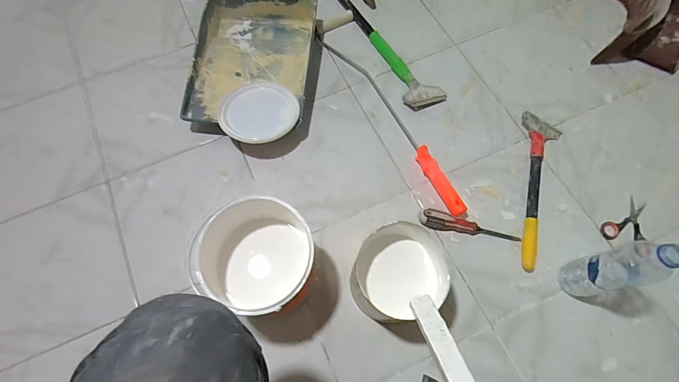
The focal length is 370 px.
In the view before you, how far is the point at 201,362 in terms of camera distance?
0.888 ft

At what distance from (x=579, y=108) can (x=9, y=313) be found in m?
1.29

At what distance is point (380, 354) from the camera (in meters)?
0.69

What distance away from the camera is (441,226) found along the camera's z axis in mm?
754

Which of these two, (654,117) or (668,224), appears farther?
(654,117)

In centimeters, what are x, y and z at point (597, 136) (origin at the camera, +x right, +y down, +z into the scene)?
(58.5, -12.3, 86.8)

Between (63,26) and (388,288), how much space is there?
109.5 cm

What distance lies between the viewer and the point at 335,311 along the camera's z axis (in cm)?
70.8

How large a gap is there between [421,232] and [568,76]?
2.091 feet

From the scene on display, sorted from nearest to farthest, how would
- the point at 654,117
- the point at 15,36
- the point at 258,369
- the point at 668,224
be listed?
the point at 258,369
the point at 668,224
the point at 654,117
the point at 15,36

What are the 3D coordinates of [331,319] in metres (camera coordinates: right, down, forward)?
(-0.017, 0.244, 0.702)

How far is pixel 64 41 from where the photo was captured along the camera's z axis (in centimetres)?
95.4

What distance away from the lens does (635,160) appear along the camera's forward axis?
33.16 inches

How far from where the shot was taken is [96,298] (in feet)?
2.29

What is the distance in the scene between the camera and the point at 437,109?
2.912 ft

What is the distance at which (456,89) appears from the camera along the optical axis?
2.987 ft

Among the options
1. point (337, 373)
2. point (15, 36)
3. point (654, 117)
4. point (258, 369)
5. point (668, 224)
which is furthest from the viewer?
point (15, 36)

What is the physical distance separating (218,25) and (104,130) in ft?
1.34

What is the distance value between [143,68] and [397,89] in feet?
2.16

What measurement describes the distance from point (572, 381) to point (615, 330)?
12.3 centimetres

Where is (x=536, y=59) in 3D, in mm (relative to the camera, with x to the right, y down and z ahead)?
(497, -333, 956)

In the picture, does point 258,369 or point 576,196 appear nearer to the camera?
point 258,369

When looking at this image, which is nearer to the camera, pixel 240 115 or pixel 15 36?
pixel 240 115
